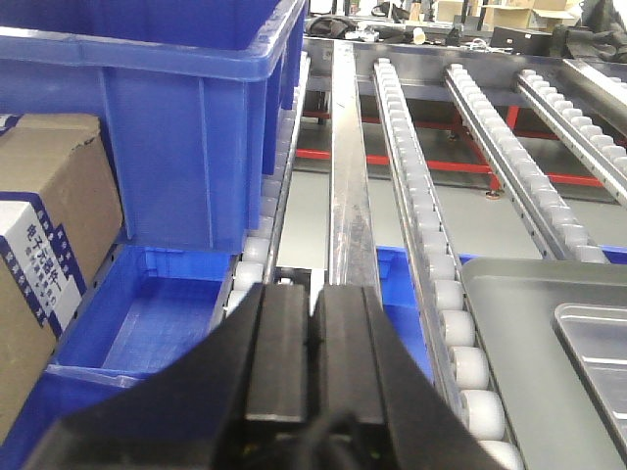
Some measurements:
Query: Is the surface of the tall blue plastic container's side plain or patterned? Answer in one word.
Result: Plain
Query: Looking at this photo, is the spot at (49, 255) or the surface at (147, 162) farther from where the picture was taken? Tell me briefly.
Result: The surface at (147, 162) is further away.
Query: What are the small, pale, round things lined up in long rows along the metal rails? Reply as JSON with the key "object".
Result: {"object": "rollers"}
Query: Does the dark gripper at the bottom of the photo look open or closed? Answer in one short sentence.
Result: The gripper looks closed, with its fingers together.
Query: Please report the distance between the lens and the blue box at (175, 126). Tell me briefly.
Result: The camera is 13.2 inches from the blue box at (175, 126).
